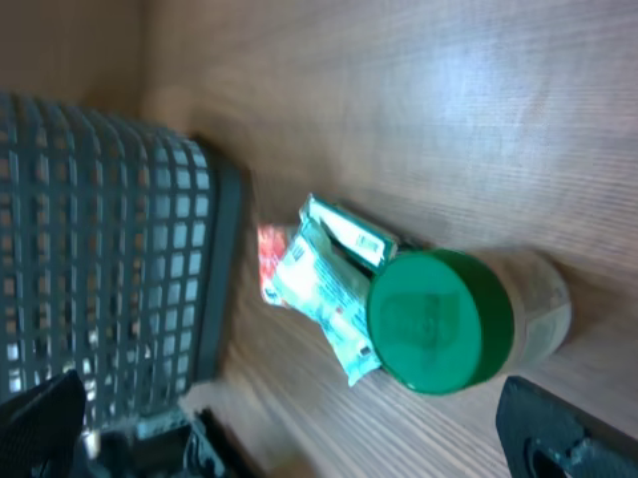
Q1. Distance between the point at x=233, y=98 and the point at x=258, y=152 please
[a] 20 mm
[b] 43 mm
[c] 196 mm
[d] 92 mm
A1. d

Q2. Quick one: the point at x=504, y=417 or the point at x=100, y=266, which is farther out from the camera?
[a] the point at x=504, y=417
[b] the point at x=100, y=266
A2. b

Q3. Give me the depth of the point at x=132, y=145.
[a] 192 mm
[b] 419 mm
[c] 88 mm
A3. b

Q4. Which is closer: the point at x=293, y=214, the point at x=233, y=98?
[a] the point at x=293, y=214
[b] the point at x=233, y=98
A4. a

